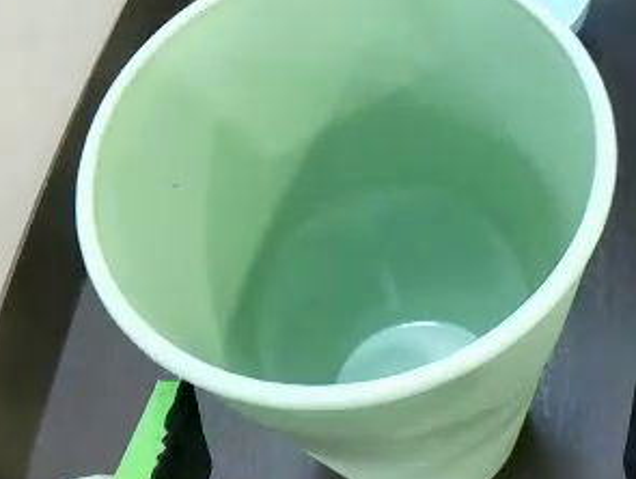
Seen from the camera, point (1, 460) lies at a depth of 27.1 centimeters.
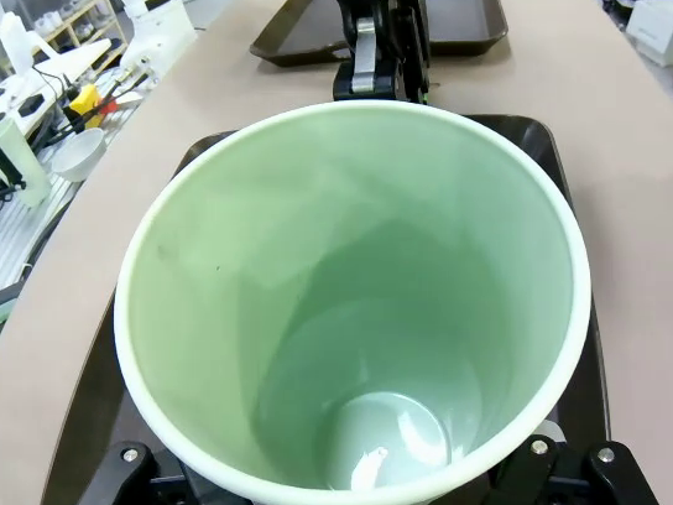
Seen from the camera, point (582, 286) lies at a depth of 7.7 centimeters.
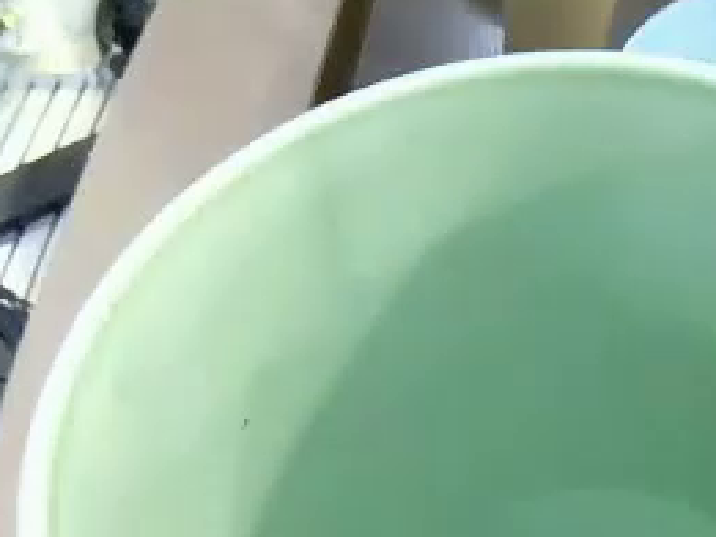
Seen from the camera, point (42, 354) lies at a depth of 56.8 centimeters.
